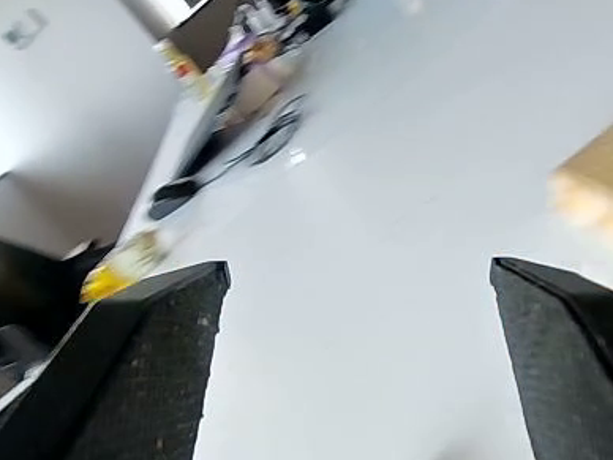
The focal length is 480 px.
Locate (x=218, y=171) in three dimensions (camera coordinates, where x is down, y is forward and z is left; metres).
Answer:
(-0.096, 0.801, 0.142)

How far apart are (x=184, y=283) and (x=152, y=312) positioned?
0.012 meters

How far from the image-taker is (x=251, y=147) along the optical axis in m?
0.771

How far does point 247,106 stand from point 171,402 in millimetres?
863

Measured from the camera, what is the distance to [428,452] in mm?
202

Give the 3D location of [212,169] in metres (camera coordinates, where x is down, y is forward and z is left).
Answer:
(-0.101, 0.826, 0.157)

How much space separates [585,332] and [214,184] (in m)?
0.751

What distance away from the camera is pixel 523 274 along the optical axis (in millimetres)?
84

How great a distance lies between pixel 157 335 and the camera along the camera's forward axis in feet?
0.235

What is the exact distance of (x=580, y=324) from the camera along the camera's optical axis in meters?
0.063

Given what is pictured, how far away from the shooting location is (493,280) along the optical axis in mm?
99

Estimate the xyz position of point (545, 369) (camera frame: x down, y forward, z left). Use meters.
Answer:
(0.022, 0.073, -0.038)

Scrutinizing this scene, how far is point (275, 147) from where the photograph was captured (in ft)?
2.302

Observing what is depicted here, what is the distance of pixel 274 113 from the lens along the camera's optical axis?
2.736ft

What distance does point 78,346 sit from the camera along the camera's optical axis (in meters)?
0.065
